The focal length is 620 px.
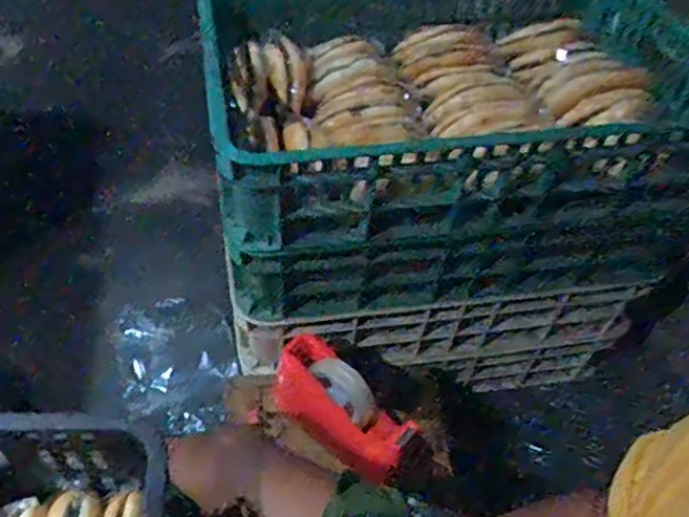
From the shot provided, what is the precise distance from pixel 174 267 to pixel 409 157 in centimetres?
57.3

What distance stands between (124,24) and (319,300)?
18.94 inches

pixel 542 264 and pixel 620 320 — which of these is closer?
pixel 542 264

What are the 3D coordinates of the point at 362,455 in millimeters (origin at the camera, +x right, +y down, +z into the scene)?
(21, 243, 771)

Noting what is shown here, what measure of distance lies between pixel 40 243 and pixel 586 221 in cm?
86.9

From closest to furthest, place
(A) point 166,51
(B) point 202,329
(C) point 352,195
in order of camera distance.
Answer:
(C) point 352,195
(A) point 166,51
(B) point 202,329

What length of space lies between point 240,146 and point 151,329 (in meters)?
0.555

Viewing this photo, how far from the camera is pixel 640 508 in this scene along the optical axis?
0.368m

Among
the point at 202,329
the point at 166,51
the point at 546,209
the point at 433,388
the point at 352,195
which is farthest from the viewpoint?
the point at 202,329

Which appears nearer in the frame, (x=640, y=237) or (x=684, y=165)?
(x=684, y=165)

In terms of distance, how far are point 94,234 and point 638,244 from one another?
0.838 m

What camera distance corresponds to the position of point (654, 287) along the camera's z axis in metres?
0.895

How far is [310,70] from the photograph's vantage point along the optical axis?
33.92 inches

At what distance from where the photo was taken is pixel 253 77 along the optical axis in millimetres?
835

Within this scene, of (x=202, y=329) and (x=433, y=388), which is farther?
(x=202, y=329)

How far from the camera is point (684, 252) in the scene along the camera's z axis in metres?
0.841

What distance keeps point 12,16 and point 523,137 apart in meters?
0.753

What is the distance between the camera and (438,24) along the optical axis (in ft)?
3.164

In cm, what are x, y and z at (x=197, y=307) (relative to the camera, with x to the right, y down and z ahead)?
(-26.2, 8.8, 108.7)

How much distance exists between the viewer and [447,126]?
2.702 ft

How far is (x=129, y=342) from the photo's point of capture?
1.061m

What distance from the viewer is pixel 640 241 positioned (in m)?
0.816

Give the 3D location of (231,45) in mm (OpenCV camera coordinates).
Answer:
(-151, -284, 816)
